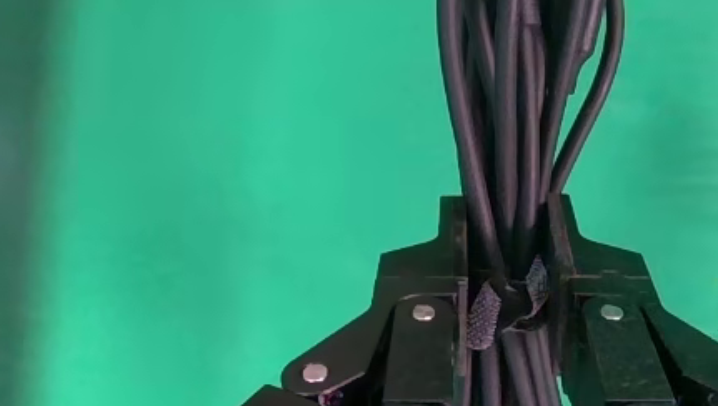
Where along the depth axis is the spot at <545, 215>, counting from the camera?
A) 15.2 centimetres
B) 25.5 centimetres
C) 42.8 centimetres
A
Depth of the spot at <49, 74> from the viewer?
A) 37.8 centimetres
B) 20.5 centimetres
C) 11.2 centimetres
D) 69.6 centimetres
A
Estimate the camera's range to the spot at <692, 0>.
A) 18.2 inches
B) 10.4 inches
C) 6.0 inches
B
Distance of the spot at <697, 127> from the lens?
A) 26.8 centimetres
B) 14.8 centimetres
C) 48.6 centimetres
A
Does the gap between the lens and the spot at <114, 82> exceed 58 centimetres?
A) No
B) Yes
A
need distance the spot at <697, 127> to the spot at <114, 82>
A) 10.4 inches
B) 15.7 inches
A
